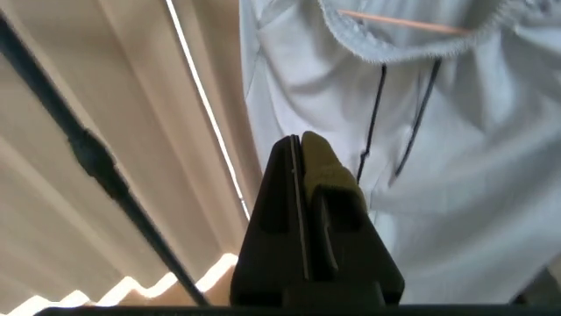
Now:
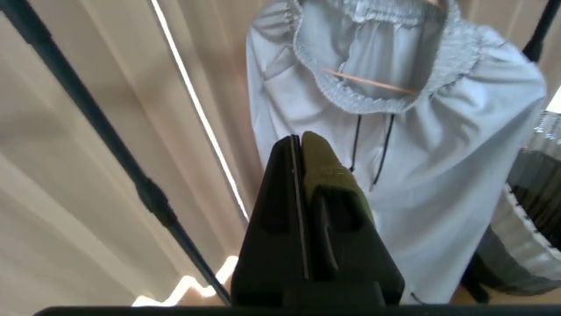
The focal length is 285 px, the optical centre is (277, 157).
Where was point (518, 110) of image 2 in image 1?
out of view
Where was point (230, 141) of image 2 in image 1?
[229, 117]
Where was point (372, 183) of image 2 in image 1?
[394, 173]
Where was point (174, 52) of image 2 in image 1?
out of view
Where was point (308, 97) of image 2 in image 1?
[315, 51]
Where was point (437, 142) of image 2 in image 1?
[502, 115]
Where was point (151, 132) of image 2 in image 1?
[132, 92]
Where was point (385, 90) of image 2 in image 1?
[425, 34]
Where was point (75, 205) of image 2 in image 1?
[48, 170]
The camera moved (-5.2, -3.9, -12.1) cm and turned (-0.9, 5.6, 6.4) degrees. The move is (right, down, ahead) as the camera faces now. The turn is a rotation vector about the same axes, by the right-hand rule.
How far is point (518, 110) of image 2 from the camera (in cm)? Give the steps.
In image 1: out of view, so can't triangulate
Depth by eye ≈ 29.6 cm
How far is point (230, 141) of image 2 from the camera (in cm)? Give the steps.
In image 1: (229, 117)
Lens distortion: small
Without the rotation = (229, 117) rotated by (0.9, -5.6, -6.4) degrees = (195, 119)
Shift in x = 195 - 230 = -35 px
Pixels from centre = 195 - 277 = -82 px
Depth = (focal length × move right - pixels from centre × move ahead) / shift = (285 × (-5.2) - (-82) × (-12.1)) / (-35) = (-1482 - 992.2) / (-35) = -2474.2 / (-35) = 70.7 cm
